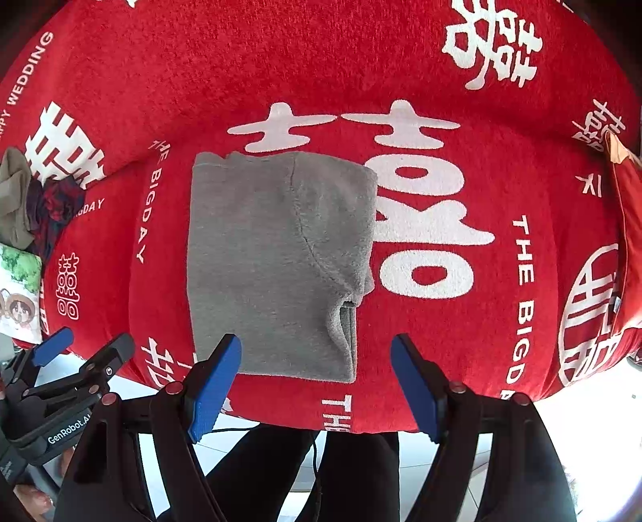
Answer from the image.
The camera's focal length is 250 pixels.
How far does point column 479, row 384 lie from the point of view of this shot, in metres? roughly 0.259 metres
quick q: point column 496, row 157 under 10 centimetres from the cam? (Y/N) N
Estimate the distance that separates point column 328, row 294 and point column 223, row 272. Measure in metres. roughly 0.121 metres
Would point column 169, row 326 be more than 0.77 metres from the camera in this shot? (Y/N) N
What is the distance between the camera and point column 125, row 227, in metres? roughly 0.399 metres
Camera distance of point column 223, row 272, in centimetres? roughly 26.8 centimetres
